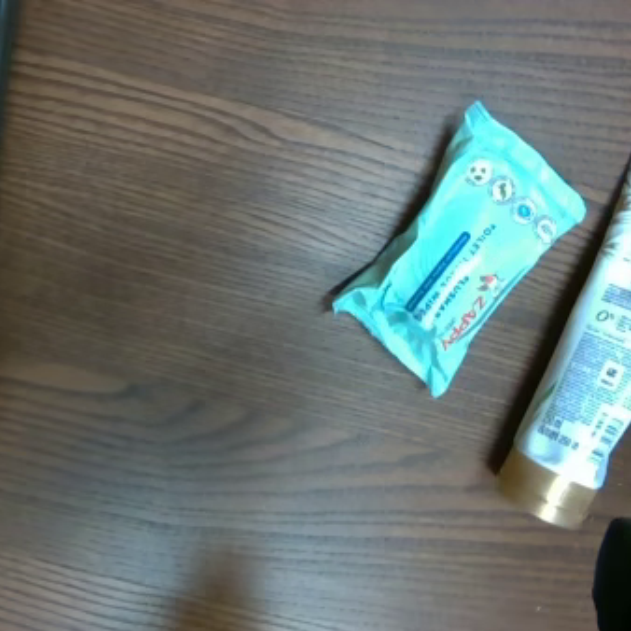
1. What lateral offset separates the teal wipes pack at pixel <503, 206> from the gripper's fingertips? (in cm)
Right: 11.8 cm.
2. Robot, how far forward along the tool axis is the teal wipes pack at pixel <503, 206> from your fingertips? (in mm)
Approximately 232 mm.
